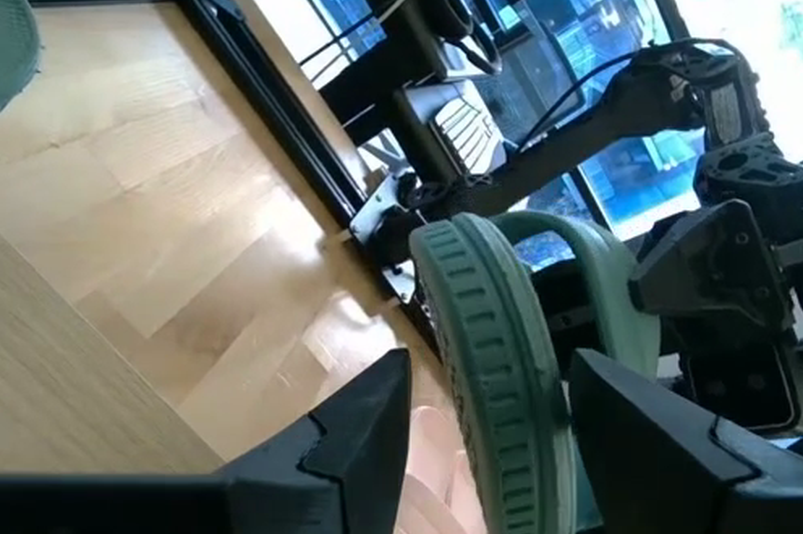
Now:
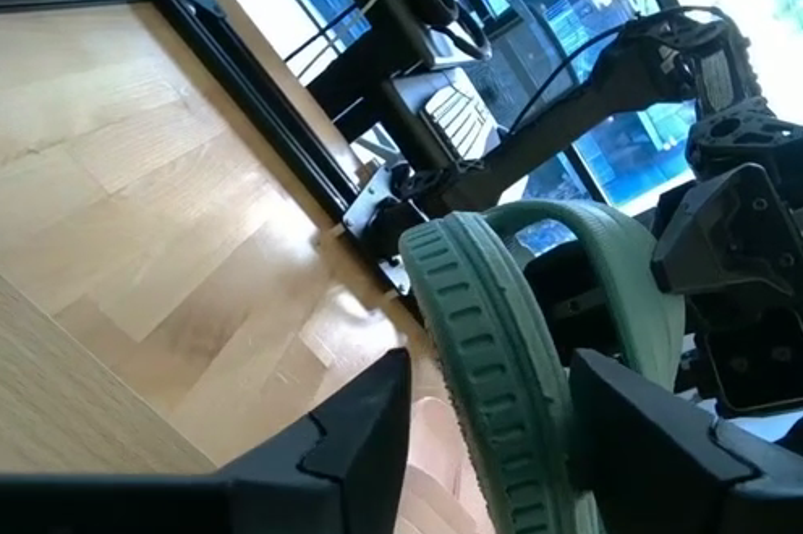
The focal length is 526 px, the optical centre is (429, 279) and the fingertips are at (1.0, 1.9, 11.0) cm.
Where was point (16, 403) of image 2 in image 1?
[48, 398]
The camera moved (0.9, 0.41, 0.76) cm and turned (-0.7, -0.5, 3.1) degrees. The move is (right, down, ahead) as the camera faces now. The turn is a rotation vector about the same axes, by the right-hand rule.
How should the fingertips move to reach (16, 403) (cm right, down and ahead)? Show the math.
Same point in image 1: (48, 398)
Lens distortion: small
With the camera's turn undone = (48, 398) rotated by (0.7, 0.5, -3.1) degrees = (63, 411)
Parallax in x = 63 - 16 = 47 px
Pixels from centre = 63 - 429 = -366 px
Depth = (focal length * move right - pixels from centre * move ahead) / parallax = (526 * 0.9 - (-366) * 0.76) / 47 = (473.4 - (-278.16)) / 47 = 751.56 / 47 = 16.0 cm
Right of the camera = (x - centre x) * depth / focal length = (16 - 429) * 16.0 / 526 = -12.6 cm
Down from the camera = (y - centre y) * depth / focal length = (403 - 279) * 16.0 / 526 = 3.8 cm
From the fingertips = (right, down, depth) - fingertips = (-12.6, 3.8, 16.0) - (1.0, 1.9, 11.0) = (-13.6, 1.9, 5.0) cm
Is that point where the fingertips would close? no
